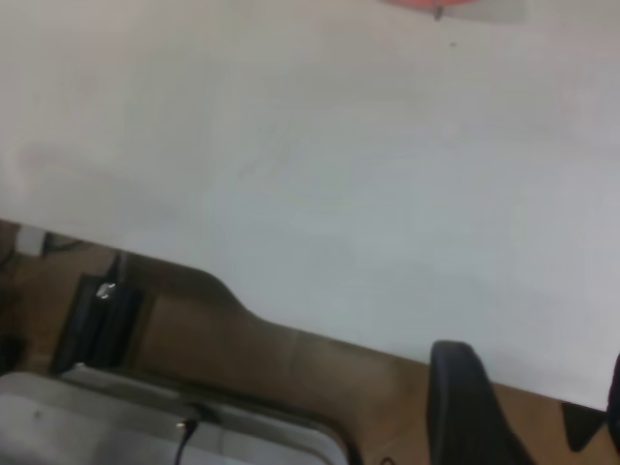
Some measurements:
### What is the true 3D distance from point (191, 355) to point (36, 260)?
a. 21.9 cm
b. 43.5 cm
b

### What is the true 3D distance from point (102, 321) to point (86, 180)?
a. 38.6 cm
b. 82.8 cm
b

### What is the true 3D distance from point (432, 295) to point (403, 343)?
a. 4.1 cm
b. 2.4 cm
a

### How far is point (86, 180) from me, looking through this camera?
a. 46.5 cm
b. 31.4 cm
a

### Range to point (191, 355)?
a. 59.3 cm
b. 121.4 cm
b

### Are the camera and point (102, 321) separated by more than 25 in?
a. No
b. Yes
b

